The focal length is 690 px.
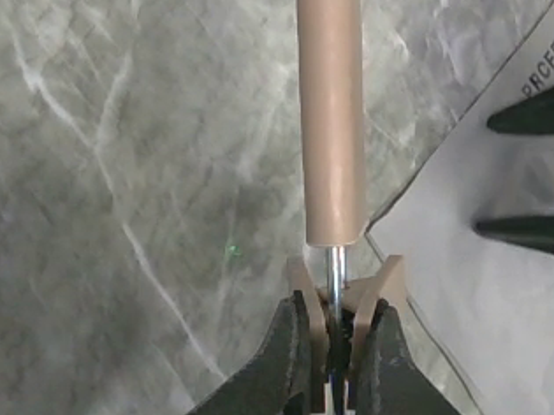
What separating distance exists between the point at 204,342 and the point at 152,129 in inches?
2.52

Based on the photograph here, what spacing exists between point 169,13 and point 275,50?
3.6 centimetres

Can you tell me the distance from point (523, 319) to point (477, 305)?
29mm

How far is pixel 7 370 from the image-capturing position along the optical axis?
0.18 meters

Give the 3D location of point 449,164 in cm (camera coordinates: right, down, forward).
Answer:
(6.8, -1.7, 26.4)

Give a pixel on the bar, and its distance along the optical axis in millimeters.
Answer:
(329,21), 123 millimeters

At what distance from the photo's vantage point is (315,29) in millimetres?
124

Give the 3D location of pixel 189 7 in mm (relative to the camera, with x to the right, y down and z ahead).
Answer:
(-25, -59, 214)

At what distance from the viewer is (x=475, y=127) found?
0.896 ft

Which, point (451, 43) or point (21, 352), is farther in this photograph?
point (451, 43)

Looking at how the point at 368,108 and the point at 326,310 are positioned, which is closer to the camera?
the point at 326,310

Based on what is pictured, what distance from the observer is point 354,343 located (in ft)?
0.39

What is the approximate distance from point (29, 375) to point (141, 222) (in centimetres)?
4.9

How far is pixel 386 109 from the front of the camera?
0.25 meters

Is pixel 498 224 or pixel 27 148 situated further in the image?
pixel 498 224

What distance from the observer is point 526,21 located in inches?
11.59

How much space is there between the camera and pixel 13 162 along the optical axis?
0.611 ft

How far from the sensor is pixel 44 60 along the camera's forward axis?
192 millimetres
